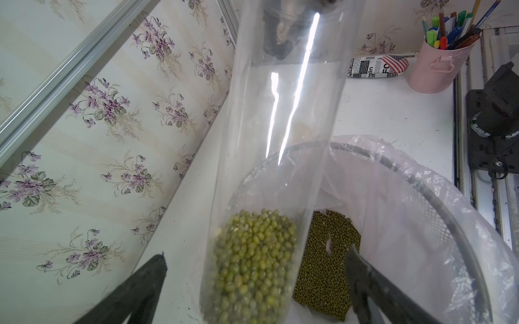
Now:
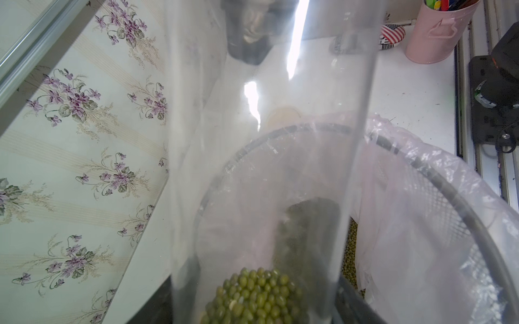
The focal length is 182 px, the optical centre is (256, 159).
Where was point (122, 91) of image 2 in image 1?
[148, 100]
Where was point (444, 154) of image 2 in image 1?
[433, 173]
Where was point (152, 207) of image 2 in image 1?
[164, 209]
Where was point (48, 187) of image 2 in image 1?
[77, 182]
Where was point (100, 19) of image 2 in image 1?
[137, 36]
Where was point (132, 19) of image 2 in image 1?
[163, 37]
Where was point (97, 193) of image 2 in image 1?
[117, 191]
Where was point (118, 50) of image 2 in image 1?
[148, 63]
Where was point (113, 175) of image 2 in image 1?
[132, 175]
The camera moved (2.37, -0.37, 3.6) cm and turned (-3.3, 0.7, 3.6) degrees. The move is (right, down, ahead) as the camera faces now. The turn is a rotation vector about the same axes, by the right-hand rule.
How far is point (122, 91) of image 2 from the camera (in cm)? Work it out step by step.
Match in image 1: (148, 100)
Lens distortion: small
Without the rotation = (148, 100) rotated by (3.3, -0.7, -3.6) degrees = (139, 95)
Parallax in x = 139 - 122 = 17 px
Pixels from centre = 139 - 256 = -117 px
Depth = (focal length · move right - pixels from centre · move ahead) / parallax = (182 · 2.37 - (-117) · 3.6) / 17 = (431.34 - (-421.2)) / 17 = 852.54 / 17 = 50.1 cm
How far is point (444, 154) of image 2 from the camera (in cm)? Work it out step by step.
Match in image 1: (433, 173)
Lens distortion: small
Without the rotation = (433, 173) rotated by (3.3, -0.7, -3.6) degrees = (429, 151)
Parallax in x = 429 - 444 = -15 px
Pixels from centre = 429 - 256 = 173 px
Depth = (focal length · move right - pixels from centre · move ahead) / parallax = (182 · 2.37 - 173 · 3.6) / (-15) = (431.34 - 622.8) / (-15) = -191.46 / (-15) = 12.8 cm
